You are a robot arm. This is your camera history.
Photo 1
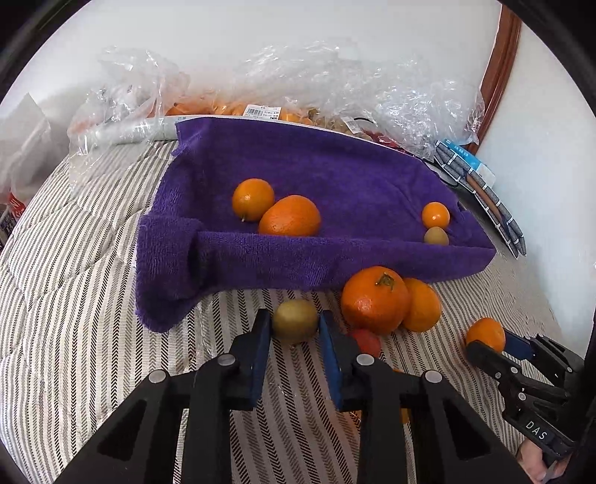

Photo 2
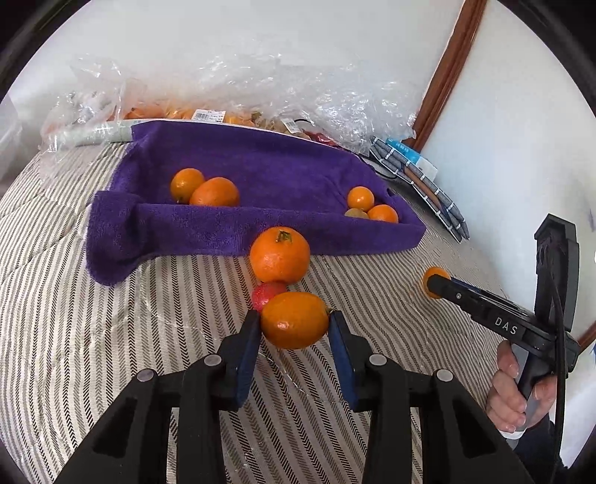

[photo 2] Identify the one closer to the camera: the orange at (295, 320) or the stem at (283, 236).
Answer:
the orange
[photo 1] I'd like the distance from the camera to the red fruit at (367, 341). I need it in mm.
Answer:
~112 millimeters
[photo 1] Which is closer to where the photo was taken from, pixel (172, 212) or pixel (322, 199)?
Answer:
pixel (172, 212)
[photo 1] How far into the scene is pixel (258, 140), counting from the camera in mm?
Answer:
~241 millimeters
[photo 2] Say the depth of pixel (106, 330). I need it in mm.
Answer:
~95 millimeters
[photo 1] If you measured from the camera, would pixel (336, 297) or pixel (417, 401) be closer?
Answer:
pixel (417, 401)
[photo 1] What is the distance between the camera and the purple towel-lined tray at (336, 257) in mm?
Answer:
~131 millimeters
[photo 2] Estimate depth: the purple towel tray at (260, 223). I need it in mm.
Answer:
~159 millimeters
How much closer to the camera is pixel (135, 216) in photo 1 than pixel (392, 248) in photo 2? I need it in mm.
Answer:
91 millimeters
